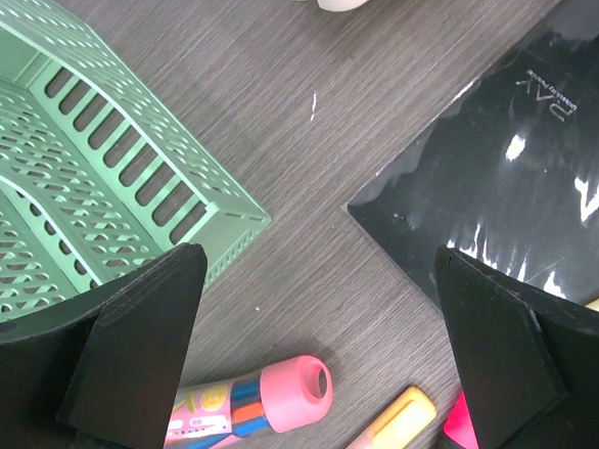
- Which of the pink-capped marker tube at (x=284, y=397) or the orange highlighter at (x=396, y=428) would a right-to-left scan of the image pass over first?
= the orange highlighter
- Going to the orange highlighter at (x=396, y=428) after the pink-capped marker tube at (x=284, y=397), would the gripper head left or right?
= right
